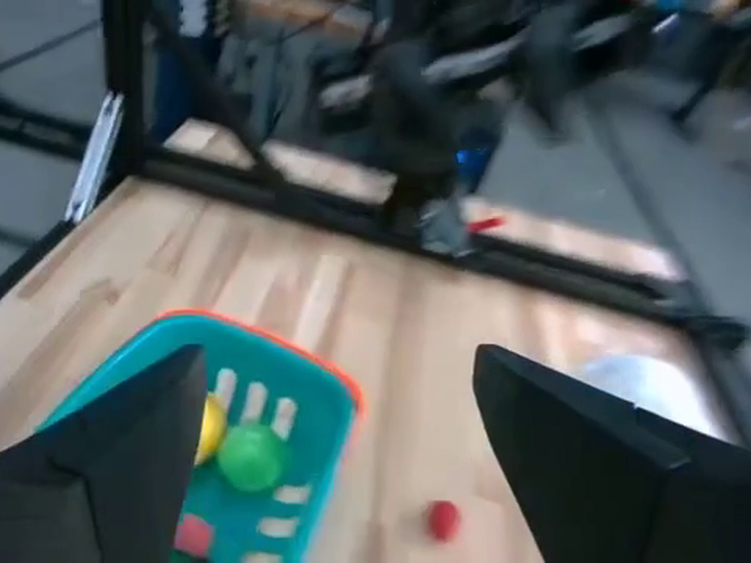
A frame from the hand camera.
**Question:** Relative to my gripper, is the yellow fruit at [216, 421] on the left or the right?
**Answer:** left

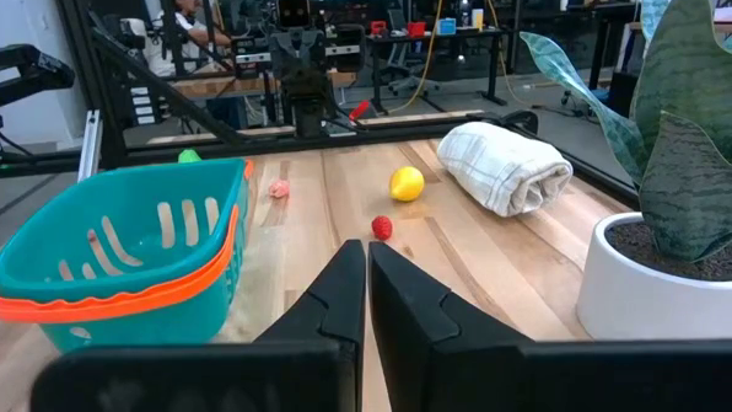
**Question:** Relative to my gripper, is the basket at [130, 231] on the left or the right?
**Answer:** left

